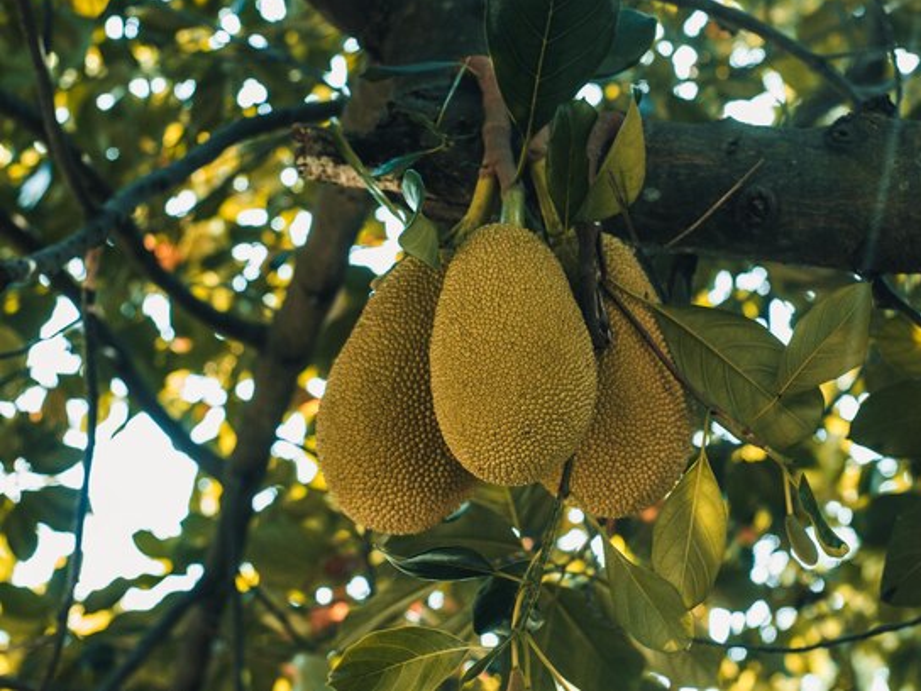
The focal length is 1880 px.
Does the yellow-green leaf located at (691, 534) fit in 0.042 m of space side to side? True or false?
false
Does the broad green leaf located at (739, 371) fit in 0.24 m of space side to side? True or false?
true
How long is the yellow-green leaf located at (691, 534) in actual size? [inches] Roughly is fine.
6
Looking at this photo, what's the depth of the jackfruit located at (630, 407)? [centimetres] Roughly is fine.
199
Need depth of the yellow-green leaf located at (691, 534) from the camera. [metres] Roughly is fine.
2.00
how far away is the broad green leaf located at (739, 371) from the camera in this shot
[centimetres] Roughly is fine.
204
